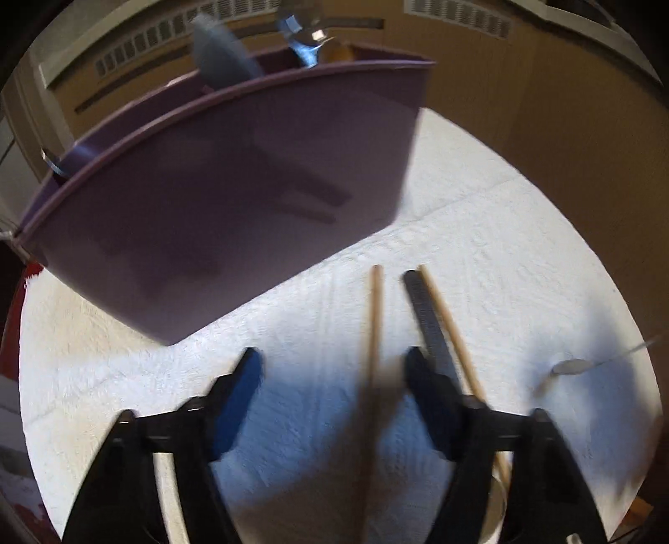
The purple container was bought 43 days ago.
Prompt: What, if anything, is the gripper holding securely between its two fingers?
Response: The gripper doesn't appear to be holding anything between its fingers.

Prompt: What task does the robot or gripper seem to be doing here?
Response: Picking up or sorting utensils

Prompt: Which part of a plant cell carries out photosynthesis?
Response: The chloroplast

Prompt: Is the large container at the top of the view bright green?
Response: No, it's purple.

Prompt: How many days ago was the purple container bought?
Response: The purple container was bought 43 days ago.

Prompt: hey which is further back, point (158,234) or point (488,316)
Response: point (488,316)

